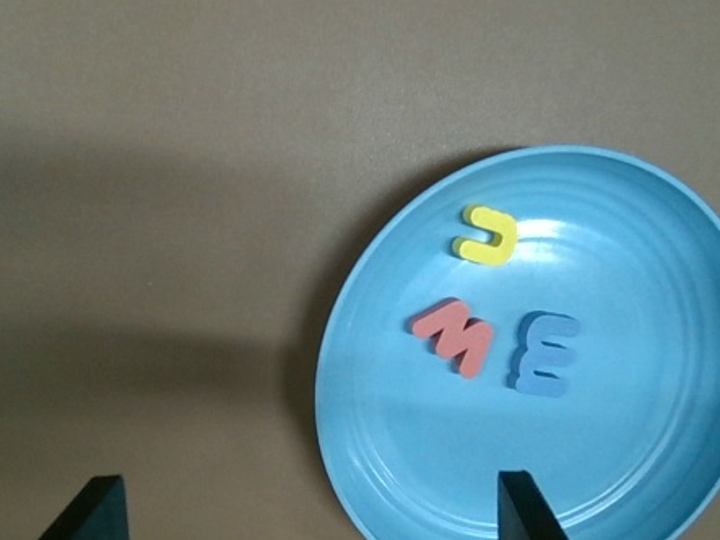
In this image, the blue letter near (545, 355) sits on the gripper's right.
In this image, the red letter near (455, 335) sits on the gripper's right.
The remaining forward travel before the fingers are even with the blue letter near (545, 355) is 0.111 m.
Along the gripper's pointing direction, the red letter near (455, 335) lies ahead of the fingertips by 0.103 m.
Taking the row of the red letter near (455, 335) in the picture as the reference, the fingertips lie below it.
